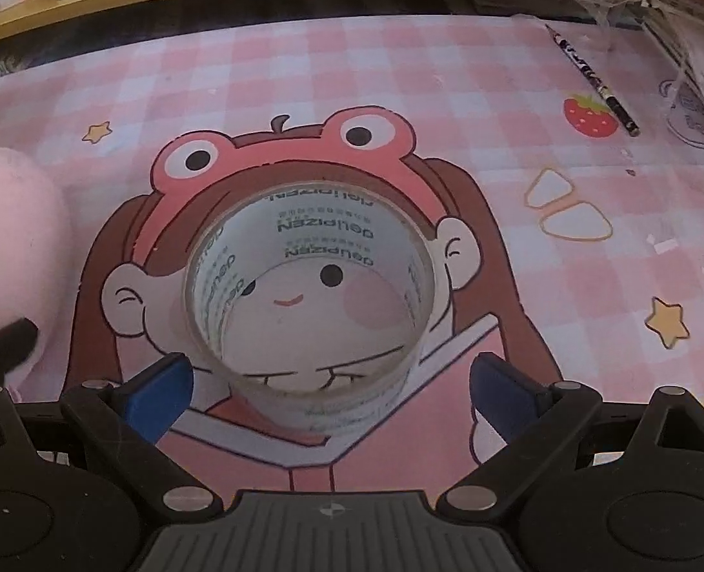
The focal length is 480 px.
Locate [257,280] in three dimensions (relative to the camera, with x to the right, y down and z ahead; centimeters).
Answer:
(-3.9, -0.2, 20.0)

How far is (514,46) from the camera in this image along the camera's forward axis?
0.960 ft

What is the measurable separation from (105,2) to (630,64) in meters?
0.405

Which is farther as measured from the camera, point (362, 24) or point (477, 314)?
point (362, 24)

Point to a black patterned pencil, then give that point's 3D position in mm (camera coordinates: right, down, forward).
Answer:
(592, 79), at (162, -133, 270)

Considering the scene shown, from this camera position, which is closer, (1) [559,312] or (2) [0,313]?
(2) [0,313]

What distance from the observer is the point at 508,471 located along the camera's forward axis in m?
0.066

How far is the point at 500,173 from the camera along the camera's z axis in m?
0.230

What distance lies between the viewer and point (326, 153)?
0.238 metres

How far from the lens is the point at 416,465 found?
16.1 cm

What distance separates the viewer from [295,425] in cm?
16.0

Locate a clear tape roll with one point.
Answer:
(309, 305)

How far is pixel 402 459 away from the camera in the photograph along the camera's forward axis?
0.163 metres

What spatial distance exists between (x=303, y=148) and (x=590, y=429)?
0.656 feet

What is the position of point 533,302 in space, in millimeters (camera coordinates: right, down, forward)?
(77, 8, 193)

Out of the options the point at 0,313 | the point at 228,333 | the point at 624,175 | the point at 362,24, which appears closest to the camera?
the point at 0,313

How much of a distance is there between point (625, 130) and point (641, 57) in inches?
4.27

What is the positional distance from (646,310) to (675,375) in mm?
33

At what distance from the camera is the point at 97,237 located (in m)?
0.212
